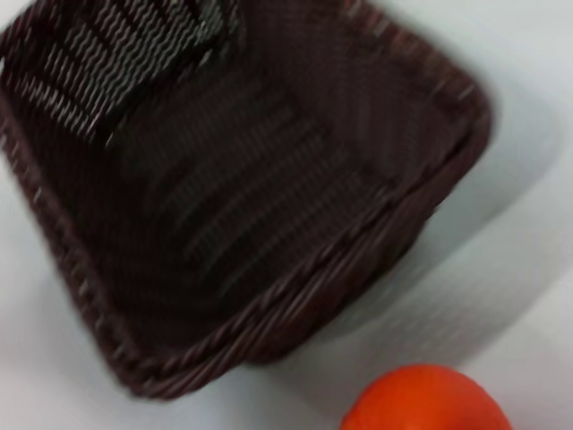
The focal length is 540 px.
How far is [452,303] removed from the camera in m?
0.323

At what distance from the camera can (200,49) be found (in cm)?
45.3

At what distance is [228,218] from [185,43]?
162mm

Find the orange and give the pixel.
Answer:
[429,399]

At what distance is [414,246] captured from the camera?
0.345 metres

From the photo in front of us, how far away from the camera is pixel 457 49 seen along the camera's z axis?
1.311 ft

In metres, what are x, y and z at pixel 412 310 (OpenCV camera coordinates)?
(0.072, 0.057, 0.328)

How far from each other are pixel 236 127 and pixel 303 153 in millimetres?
64

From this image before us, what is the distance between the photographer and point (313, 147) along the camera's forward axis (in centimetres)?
39.5

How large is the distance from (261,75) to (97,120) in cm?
14.2

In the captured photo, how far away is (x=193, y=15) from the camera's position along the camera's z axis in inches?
17.25

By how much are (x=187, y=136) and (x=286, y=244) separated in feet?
0.443

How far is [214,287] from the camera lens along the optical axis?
0.360 m

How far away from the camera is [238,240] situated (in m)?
0.374

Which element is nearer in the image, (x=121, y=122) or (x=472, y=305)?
(x=472, y=305)

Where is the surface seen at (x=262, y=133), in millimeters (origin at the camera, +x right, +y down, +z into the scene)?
(-23, -63, 414)

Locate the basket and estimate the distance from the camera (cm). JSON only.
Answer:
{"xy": [225, 188], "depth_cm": 39.9}
